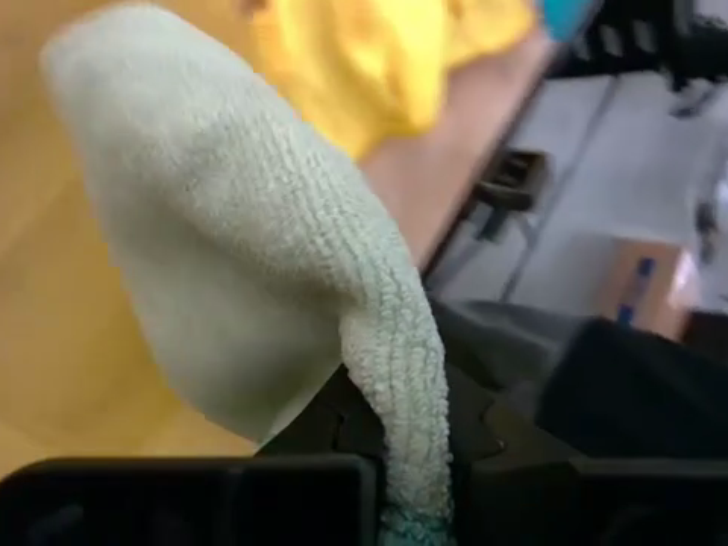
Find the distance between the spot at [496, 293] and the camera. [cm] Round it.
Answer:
225
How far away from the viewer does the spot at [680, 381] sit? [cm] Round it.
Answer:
67
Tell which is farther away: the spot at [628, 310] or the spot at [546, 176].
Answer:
spot at [628, 310]
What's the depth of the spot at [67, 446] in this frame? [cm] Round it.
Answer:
23
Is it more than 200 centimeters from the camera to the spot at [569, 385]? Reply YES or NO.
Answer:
NO
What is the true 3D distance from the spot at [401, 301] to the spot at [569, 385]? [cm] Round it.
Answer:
74
